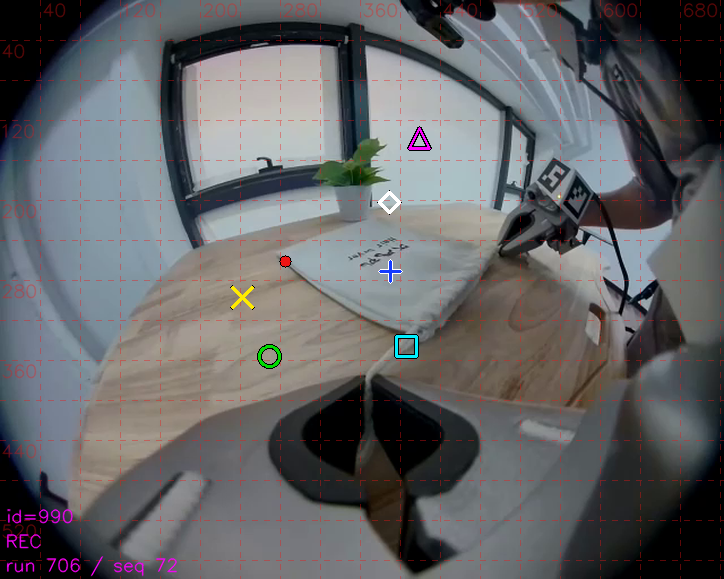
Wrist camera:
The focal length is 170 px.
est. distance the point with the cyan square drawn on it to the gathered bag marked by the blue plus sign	4.1 inches
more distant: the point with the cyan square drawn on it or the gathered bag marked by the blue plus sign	The gathered bag marked by the blue plus sign
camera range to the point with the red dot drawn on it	10.2 inches
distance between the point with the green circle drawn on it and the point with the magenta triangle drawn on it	52.3 inches
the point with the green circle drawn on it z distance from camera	4.9 inches
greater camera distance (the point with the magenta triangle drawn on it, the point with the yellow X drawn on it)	The point with the magenta triangle drawn on it
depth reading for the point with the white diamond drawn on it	38.9 inches
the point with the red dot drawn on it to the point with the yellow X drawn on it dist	3.7 inches
